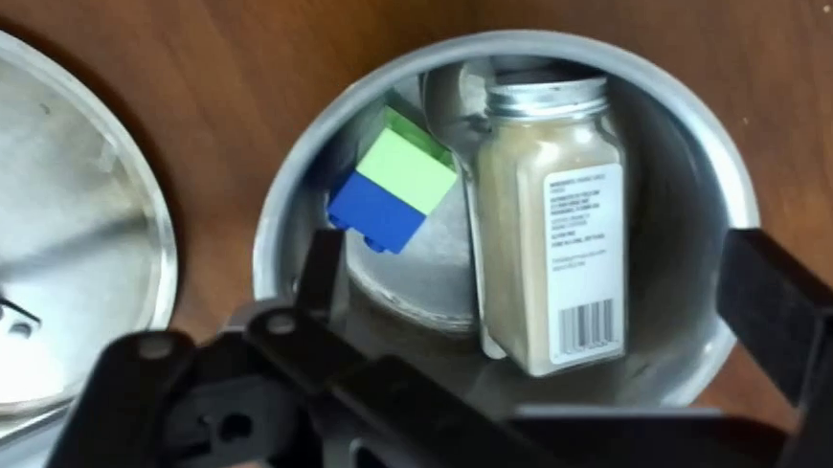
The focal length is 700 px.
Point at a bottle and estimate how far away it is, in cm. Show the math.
Pixel: (551, 157)
Opposite edges: (550, 73), (550, 372)
Span in the image = 372 − 73 = 299 px
Actual span ≈ 10.5 cm
Distance = focal length × actual span / span in the image = 700 × 10.5 / 299 = 24.6 cm
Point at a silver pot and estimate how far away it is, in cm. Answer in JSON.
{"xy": [695, 200], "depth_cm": 23.5}
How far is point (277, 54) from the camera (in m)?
0.269
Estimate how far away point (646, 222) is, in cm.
26.2
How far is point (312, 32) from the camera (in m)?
0.267
